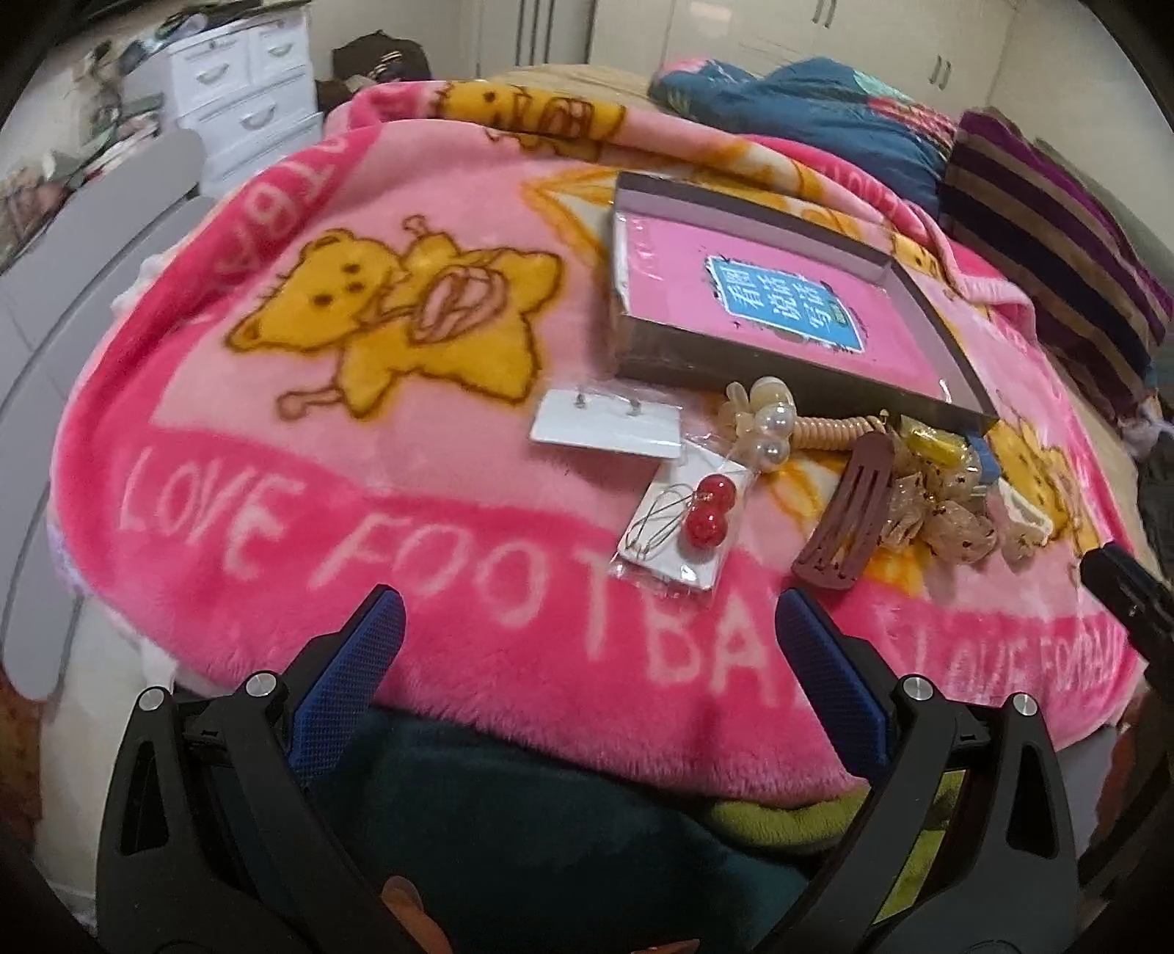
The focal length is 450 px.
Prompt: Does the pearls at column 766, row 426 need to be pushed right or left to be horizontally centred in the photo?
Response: left

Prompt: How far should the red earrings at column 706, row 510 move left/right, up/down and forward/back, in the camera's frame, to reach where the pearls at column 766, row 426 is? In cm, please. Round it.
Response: right 3 cm / up 4 cm / forward 2 cm

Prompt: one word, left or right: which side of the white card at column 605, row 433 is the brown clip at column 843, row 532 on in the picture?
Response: right

